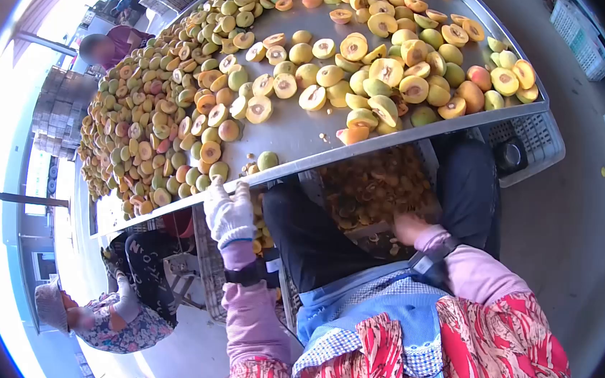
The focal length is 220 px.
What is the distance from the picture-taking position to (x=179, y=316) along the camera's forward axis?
1.14 m

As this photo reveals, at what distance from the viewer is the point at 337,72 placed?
0.42 meters

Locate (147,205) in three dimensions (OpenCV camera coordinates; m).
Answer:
(-0.527, 0.055, 0.616)

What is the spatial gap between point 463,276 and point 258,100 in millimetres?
554

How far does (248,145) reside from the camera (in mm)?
529

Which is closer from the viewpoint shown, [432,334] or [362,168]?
[432,334]

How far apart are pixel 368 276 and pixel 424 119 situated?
0.31 meters

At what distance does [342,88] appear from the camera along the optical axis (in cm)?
41.9

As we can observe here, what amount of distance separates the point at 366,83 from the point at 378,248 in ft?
1.88

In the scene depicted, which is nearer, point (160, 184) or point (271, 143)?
point (271, 143)

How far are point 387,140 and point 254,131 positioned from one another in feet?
1.07

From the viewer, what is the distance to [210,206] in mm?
374

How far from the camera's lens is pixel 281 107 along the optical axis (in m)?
0.52

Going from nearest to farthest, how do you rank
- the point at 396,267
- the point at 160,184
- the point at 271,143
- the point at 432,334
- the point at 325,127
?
the point at 432,334 → the point at 396,267 → the point at 325,127 → the point at 271,143 → the point at 160,184

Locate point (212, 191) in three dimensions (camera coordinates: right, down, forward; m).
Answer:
(-0.167, 0.005, 0.388)

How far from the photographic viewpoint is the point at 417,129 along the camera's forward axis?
0.33 m

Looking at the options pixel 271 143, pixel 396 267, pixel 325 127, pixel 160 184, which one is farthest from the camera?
pixel 160 184

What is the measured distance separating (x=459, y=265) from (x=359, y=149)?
26.8cm

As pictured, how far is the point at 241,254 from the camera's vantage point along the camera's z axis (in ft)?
1.05

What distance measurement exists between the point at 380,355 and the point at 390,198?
47.3 centimetres

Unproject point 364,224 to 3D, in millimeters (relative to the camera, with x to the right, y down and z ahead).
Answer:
(173, 100, 597)

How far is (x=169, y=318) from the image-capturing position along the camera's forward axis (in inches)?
29.53
